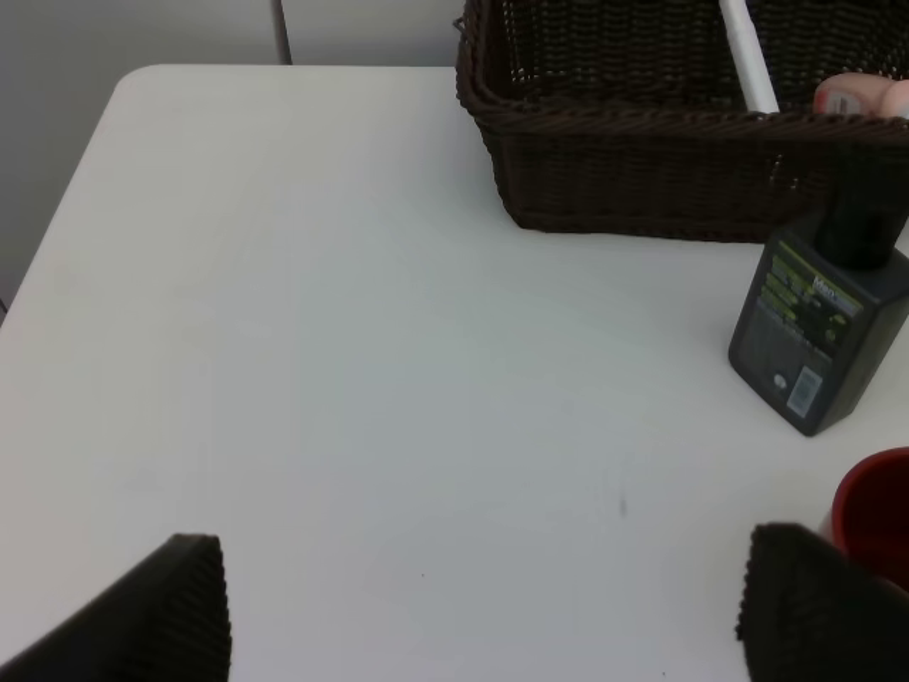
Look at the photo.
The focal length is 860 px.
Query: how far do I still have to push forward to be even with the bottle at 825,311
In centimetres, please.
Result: 27.0 centimetres
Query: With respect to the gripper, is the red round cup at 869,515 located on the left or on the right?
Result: Right
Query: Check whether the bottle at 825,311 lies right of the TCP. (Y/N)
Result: Y
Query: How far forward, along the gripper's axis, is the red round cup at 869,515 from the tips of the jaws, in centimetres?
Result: 21.0 centimetres
